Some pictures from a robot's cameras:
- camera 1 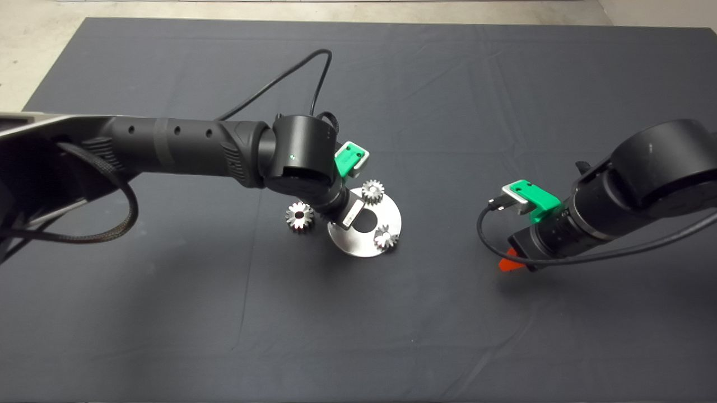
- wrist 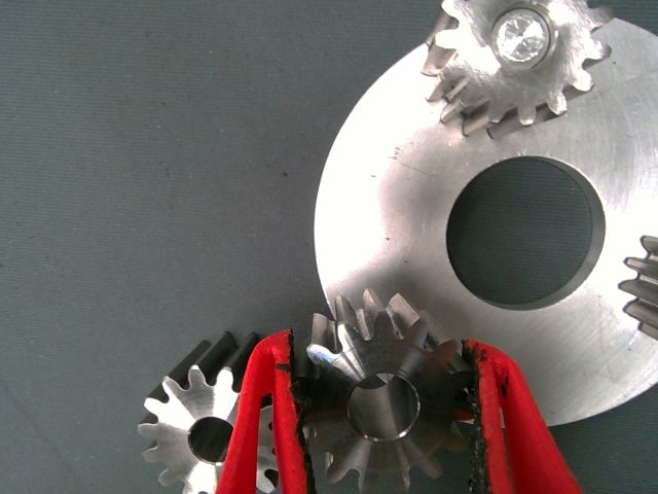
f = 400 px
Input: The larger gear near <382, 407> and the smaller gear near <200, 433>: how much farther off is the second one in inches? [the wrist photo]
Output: 1.5 inches
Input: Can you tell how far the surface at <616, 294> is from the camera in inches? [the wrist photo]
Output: 5.1 inches
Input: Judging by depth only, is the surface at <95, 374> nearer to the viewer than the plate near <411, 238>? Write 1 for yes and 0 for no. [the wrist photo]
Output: 0
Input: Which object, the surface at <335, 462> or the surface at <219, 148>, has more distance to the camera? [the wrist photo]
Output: the surface at <219, 148>
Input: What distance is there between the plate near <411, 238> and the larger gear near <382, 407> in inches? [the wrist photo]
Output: 2.4 inches
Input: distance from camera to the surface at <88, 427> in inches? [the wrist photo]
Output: 6.4 inches
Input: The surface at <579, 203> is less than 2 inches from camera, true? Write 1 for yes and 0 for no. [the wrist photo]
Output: 0
